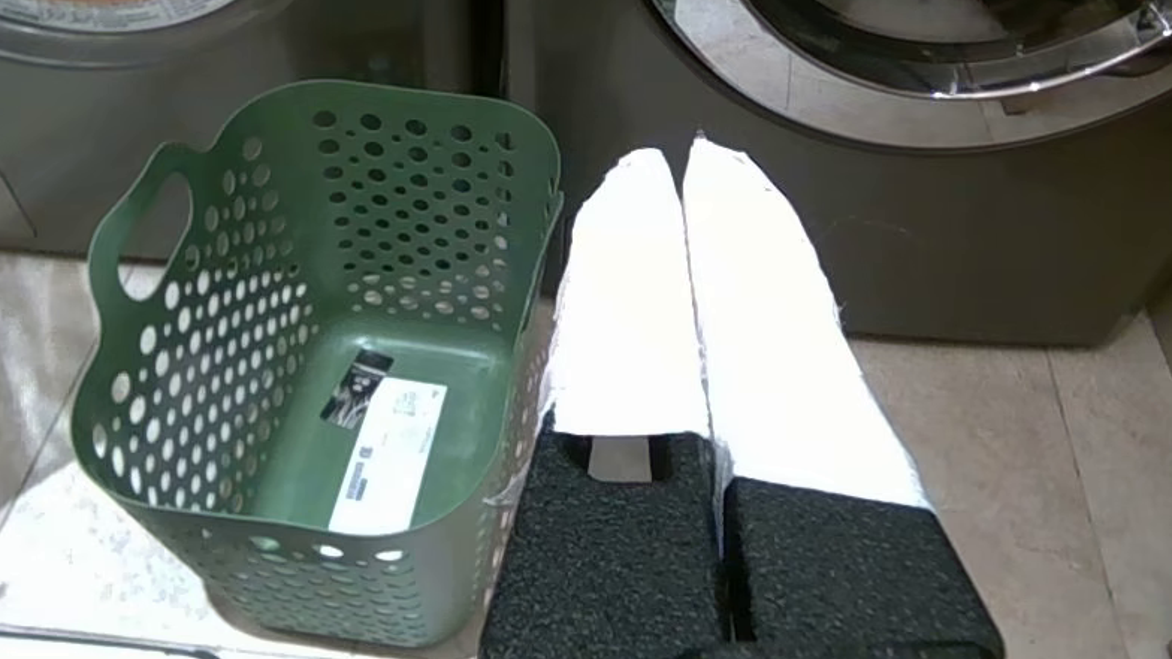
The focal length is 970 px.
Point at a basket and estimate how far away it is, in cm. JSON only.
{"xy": [326, 350], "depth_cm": 97.4}
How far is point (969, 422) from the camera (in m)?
0.987
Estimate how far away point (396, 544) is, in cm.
58.4
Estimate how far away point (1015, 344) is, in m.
1.031
